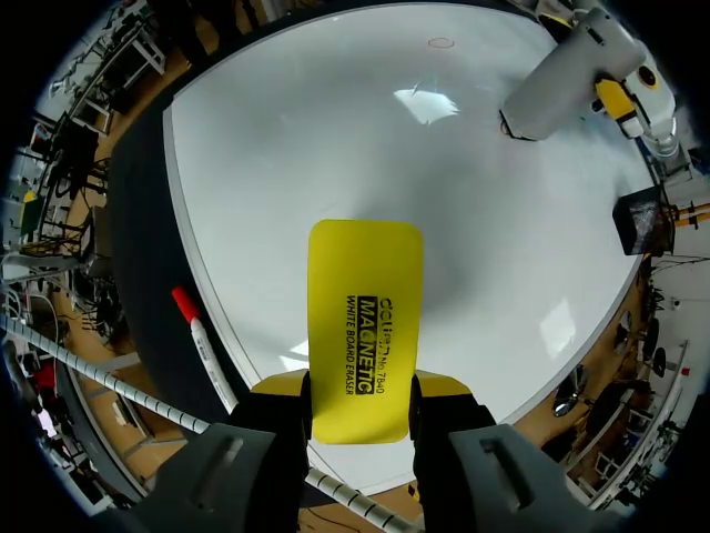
- Tell me: the marker or the yellow eraser, which is nearer the camera?
- The yellow eraser.
- What's the yellow eraser's width? Measure in cm.
- 4.5 cm.
- Estimate, in the real 3D scene, the distance from the marker at column 189, row 310 to the yellow eraser at column 366, row 267. Measure in cm.
- 18.9 cm.
